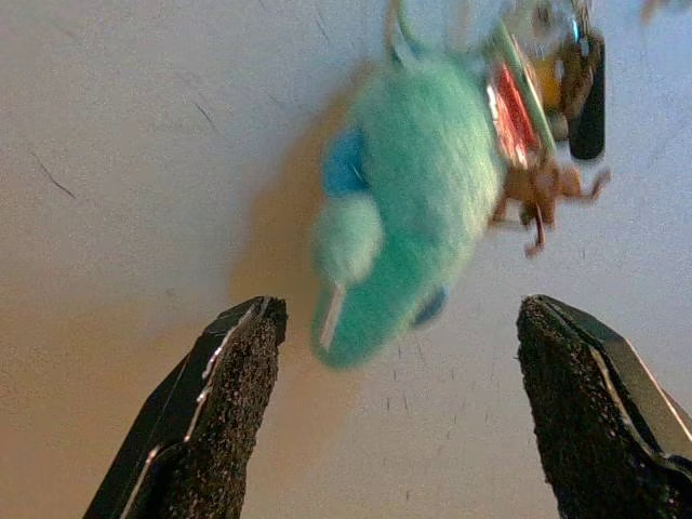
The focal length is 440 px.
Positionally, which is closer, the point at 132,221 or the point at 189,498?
the point at 189,498

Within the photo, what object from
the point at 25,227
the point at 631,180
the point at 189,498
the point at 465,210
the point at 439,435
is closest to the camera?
the point at 189,498

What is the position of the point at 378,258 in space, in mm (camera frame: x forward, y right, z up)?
(116, 8, 0)

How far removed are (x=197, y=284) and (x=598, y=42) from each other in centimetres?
15.3

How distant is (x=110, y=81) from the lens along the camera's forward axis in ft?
0.417

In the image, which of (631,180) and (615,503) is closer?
(615,503)

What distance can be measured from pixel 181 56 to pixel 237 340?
0.291ft

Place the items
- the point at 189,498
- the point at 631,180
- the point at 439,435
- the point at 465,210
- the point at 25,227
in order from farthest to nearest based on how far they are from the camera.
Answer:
the point at 439,435 → the point at 631,180 → the point at 25,227 → the point at 465,210 → the point at 189,498

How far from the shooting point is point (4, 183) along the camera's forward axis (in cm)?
13.3

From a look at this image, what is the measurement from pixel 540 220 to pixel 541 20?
0.061 metres

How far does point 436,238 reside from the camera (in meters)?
0.111

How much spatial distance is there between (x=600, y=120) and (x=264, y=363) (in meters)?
0.127

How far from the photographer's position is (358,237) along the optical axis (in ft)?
0.364

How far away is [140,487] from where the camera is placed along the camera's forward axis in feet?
0.222

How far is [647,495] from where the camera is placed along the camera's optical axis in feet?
0.205

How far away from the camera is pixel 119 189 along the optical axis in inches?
5.49

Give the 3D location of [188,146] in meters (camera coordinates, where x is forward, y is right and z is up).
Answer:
(0.137, -0.050, 0.035)

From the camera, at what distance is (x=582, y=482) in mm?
76

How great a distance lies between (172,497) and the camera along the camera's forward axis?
0.067 m

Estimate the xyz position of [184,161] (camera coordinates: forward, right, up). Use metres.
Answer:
(0.139, -0.052, 0.031)

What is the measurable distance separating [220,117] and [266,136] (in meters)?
0.015

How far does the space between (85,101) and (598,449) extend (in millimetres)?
151
